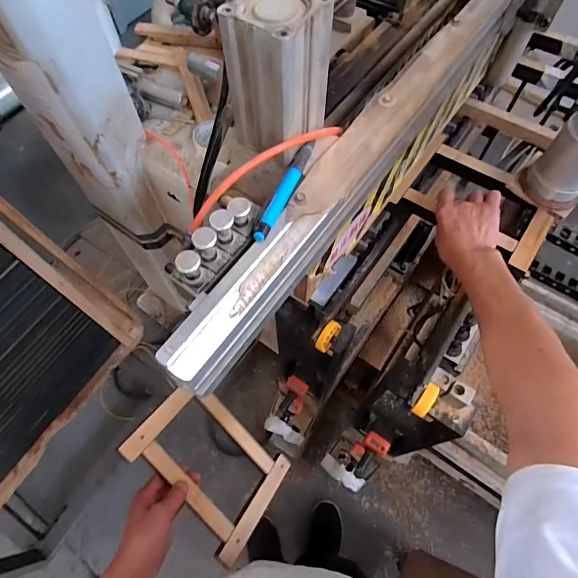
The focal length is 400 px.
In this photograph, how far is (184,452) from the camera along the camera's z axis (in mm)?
1475

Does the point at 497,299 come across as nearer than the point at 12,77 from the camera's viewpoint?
Yes

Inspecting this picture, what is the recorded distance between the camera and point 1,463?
758mm

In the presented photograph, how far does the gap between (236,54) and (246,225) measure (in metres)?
0.13

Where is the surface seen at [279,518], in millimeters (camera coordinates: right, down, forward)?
(-35, 793, 1384)

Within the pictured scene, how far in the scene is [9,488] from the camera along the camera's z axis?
789mm

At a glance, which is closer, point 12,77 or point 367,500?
point 12,77

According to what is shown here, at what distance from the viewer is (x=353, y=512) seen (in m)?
1.38

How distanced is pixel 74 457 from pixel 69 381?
928 millimetres

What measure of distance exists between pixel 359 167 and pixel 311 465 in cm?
132.7

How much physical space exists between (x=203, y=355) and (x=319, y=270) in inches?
7.95

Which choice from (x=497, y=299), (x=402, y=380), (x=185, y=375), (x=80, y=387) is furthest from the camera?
(x=80, y=387)

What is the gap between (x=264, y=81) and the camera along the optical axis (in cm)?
31.0

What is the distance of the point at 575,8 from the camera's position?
31.84 inches

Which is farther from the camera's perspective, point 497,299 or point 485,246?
point 485,246

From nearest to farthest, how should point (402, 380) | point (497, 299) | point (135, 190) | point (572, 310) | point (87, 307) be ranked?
point (497, 299) < point (402, 380) < point (87, 307) < point (135, 190) < point (572, 310)

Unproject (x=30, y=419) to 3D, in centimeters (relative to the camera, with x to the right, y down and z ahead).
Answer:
(-50.8, 25.6, 77.0)

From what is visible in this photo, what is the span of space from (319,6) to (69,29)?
562 mm

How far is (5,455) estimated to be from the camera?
0.76m

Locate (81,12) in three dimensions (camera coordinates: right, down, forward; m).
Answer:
(-0.341, -0.455, 0.634)

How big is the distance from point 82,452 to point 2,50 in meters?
1.41

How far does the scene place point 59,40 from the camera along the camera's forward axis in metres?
0.63

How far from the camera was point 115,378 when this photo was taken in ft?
5.34
